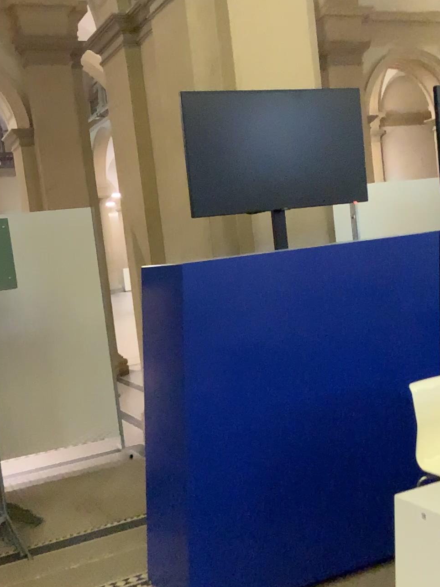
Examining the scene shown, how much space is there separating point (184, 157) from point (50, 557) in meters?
2.17

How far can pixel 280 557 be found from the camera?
307 cm

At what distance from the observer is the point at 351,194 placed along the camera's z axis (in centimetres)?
350

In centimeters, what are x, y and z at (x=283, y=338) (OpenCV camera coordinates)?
(26, 19, 305)

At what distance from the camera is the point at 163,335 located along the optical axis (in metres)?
2.99

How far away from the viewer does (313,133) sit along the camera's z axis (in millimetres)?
3381

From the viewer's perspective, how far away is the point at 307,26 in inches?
176

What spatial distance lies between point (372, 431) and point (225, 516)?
782 millimetres

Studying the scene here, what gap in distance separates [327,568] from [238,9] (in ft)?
10.0

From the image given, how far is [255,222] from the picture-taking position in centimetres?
413

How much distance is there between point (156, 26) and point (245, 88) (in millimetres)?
716

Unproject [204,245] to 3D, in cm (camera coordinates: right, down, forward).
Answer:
(-9, -29, 442)

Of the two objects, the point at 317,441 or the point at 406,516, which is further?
the point at 317,441

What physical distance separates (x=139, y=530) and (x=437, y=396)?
220cm

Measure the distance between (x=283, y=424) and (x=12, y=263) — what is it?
2064mm

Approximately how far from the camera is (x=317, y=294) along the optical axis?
3126mm

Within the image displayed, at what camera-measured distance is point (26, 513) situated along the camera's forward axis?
4327 millimetres

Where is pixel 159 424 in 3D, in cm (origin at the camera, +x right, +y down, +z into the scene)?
(-25, 55, 303)

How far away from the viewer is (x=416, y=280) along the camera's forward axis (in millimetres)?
3367
